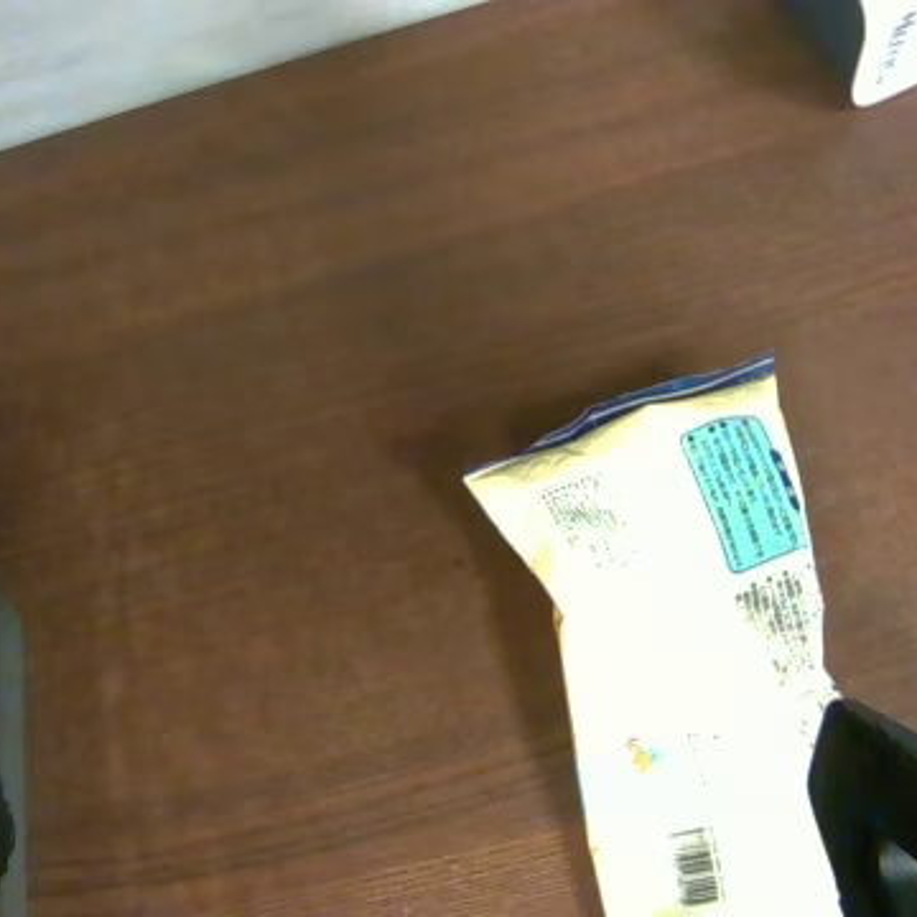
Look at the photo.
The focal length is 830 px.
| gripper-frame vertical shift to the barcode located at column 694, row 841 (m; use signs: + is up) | -0.19 |
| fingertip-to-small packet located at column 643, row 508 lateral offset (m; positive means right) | 0.09 |
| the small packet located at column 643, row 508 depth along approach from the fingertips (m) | 0.21 |
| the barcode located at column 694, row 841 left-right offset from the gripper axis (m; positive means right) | 0.11 |
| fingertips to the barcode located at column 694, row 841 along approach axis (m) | 0.14 |
